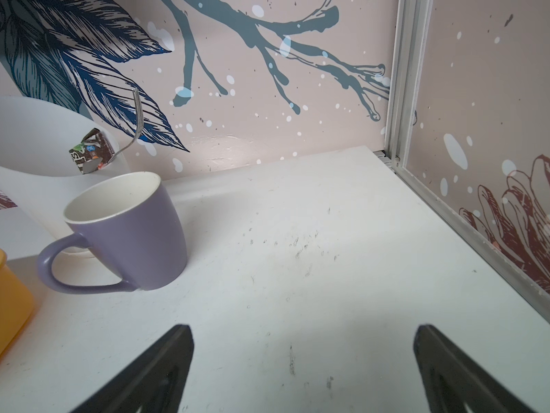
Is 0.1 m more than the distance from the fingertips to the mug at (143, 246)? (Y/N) N
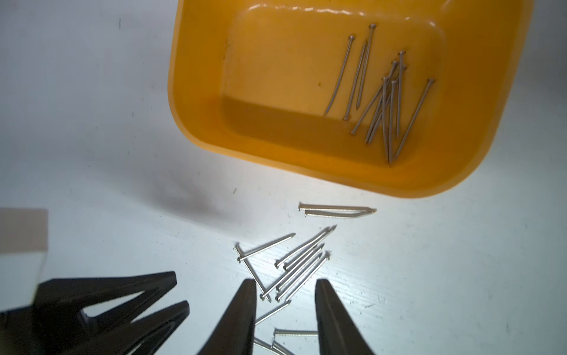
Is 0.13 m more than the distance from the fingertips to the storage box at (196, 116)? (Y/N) N
